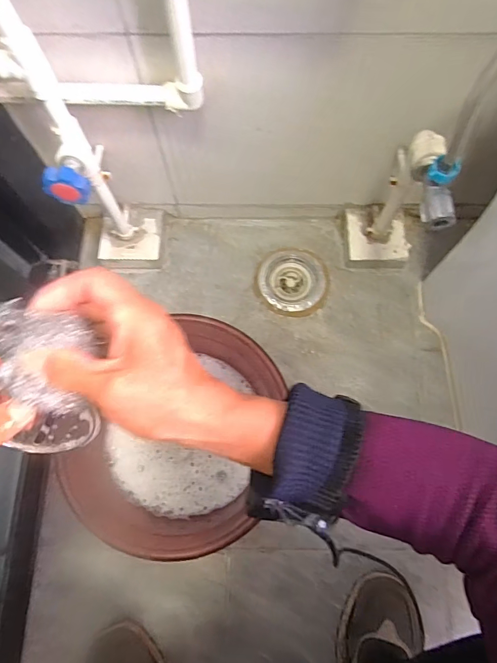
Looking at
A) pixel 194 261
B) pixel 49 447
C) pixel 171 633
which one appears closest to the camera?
pixel 49 447

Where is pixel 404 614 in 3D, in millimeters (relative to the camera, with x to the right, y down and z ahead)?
(210, 383, 549)

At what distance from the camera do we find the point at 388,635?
0.534 metres

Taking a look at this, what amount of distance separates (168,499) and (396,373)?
0.415 metres

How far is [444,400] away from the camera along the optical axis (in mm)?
673

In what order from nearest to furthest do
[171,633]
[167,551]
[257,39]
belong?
[257,39] < [167,551] < [171,633]

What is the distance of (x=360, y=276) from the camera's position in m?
0.738

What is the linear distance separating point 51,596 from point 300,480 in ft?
1.817

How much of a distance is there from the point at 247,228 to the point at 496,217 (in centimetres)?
41.3

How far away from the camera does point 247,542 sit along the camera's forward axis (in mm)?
609

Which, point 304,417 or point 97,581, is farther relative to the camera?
point 97,581

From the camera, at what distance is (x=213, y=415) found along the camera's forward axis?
0.260 m

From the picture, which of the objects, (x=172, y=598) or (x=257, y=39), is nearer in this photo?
(x=257, y=39)

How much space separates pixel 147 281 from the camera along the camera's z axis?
718 millimetres

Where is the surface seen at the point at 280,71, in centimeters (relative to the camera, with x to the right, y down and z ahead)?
(4.0, -32.1, 50.0)

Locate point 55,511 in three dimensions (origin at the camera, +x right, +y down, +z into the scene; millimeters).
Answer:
(-294, 276, 621)

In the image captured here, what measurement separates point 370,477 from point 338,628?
45.6 cm

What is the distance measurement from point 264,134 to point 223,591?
0.670m

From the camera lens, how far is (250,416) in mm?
266

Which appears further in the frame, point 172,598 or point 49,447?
point 172,598

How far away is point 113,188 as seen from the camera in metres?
0.682

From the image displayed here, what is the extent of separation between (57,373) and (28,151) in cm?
46.6

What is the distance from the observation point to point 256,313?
70.3 centimetres
